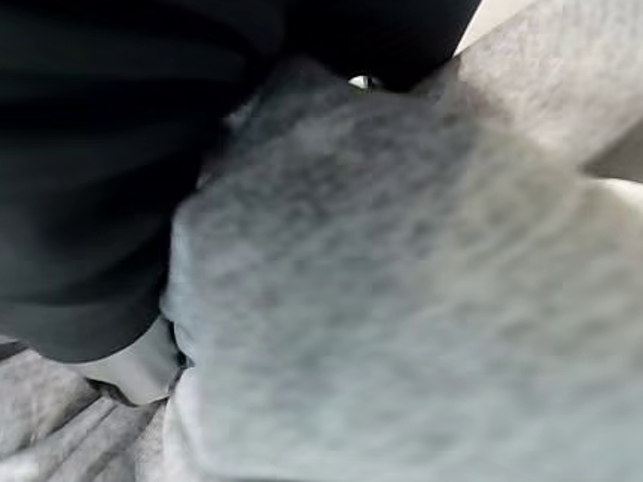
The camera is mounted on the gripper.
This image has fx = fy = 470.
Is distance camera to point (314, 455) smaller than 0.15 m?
Yes.
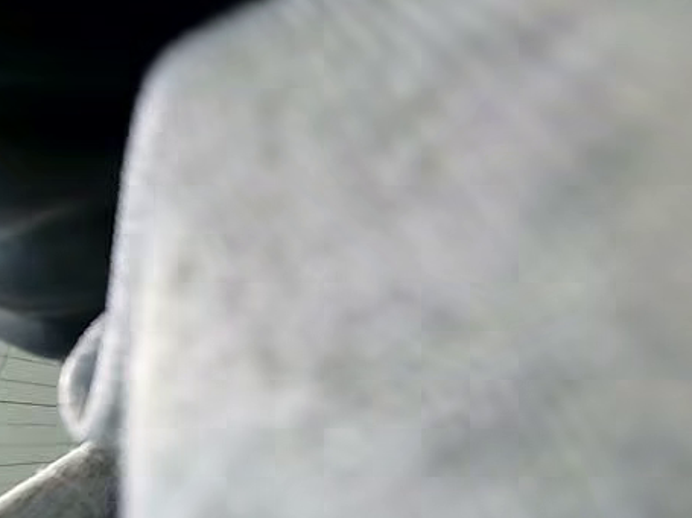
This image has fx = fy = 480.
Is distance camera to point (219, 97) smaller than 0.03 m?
No.
